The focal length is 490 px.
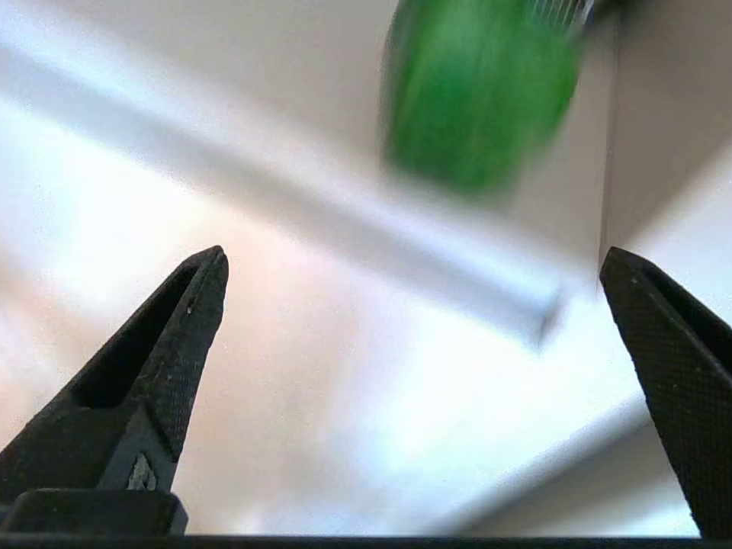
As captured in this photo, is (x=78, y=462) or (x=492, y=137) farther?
(x=492, y=137)

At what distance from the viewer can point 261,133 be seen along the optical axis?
0.794 ft

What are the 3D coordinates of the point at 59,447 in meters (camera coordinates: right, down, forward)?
(-0.042, 0.024, 0.068)

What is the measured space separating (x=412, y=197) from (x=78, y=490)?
197mm

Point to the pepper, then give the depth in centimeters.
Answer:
(480, 92), 18.2 centimeters

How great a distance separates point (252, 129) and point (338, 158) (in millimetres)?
45

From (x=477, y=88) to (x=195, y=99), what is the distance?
0.138 m

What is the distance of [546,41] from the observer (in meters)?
0.175

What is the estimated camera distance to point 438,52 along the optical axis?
0.583 feet

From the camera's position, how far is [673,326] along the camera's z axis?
3.66 inches

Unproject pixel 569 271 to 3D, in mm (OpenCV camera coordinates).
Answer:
(98, -1, 234)

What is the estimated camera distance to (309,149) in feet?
0.785

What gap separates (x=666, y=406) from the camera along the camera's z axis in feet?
0.308

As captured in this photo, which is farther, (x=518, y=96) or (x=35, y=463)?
(x=518, y=96)

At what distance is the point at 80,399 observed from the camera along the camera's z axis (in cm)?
7.7

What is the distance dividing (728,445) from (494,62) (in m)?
0.144

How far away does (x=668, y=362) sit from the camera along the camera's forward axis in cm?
9.4

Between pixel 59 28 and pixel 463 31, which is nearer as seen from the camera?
pixel 463 31
